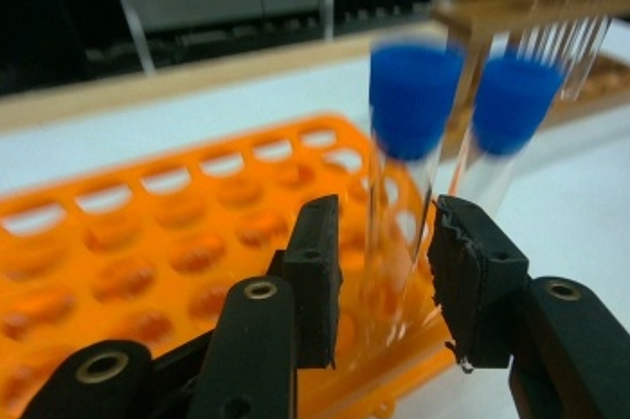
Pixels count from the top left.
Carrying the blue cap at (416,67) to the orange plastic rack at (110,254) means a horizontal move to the left in the frame.
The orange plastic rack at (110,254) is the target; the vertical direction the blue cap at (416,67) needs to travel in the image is down.
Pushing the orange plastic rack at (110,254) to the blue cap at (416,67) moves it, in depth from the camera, closer
